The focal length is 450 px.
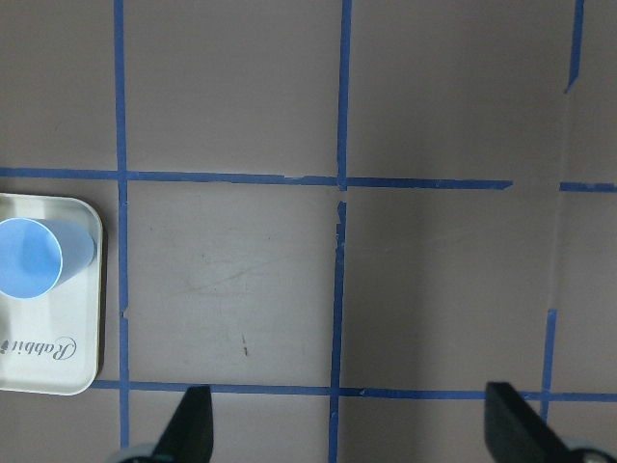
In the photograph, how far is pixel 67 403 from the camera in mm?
513

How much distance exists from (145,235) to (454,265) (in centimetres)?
34.3

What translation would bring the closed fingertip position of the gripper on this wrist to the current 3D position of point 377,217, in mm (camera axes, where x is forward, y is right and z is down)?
(329, 60, -75)

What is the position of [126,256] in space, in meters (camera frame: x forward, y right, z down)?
(0.495, -0.204, 0.025)

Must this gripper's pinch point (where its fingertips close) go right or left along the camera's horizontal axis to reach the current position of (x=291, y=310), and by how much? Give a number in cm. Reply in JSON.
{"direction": "left", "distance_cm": 3.4}

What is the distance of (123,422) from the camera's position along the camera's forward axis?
51.5 centimetres

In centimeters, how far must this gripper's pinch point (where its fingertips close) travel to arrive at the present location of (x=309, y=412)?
38.3

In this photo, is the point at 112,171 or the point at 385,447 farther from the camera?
the point at 385,447

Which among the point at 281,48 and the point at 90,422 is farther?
the point at 90,422

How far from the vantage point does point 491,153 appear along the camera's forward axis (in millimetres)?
481

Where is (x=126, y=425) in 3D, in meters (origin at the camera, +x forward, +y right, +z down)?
(0.516, -0.213, 0.222)

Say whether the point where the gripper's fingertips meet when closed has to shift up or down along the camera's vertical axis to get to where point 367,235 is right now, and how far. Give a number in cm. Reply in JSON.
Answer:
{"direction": "up", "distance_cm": 5.5}

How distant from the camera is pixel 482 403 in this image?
0.512m

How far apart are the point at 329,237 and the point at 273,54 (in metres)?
0.203

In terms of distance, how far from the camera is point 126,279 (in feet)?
1.632

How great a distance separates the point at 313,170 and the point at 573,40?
30.5 centimetres

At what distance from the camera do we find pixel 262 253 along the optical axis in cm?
49.4

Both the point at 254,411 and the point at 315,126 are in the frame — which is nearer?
the point at 315,126

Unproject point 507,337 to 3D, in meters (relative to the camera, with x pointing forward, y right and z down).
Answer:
(0.503, 0.221, 0.117)

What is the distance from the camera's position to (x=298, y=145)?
0.481 meters

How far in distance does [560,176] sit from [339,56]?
271 millimetres

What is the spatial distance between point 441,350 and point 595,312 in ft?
0.583

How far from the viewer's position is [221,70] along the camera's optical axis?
473 millimetres

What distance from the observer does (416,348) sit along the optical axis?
50.5 centimetres

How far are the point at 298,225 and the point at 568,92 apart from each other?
0.321 m
